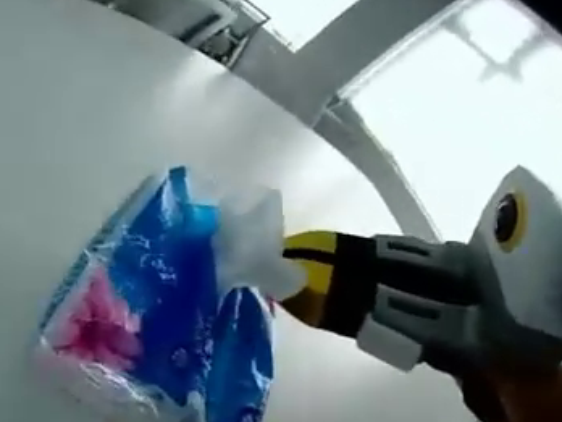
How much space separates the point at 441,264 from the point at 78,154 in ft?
0.875

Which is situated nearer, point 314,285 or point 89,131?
point 314,285

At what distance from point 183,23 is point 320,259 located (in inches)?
32.05

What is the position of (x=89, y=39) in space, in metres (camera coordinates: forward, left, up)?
(0.372, 0.237, 0.250)

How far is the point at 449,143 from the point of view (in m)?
1.857

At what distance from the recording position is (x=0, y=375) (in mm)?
106

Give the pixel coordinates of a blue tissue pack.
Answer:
(147, 319)

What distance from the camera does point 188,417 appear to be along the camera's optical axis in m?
0.097

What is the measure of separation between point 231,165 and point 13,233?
0.267 meters

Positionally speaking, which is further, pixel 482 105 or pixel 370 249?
pixel 482 105

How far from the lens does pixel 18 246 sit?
6.11 inches

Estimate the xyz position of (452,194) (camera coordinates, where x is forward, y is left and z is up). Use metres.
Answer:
(1.802, -0.993, 0.140)

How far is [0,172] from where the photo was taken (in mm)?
173

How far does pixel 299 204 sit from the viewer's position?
0.468 metres

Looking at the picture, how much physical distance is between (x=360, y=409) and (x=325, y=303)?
0.210 m

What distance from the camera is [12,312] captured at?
0.130m

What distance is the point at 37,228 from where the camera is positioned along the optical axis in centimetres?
17.2
